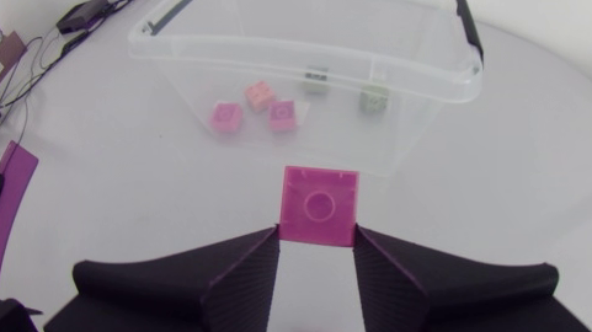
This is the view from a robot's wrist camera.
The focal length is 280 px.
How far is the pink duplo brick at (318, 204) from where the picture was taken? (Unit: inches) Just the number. 4.3
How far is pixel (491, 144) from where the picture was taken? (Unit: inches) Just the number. 12.1
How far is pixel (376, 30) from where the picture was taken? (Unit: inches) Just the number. 11.6
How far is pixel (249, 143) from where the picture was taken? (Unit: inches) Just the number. 13.2
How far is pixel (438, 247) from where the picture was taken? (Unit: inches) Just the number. 10.1
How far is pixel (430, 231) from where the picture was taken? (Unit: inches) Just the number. 10.5
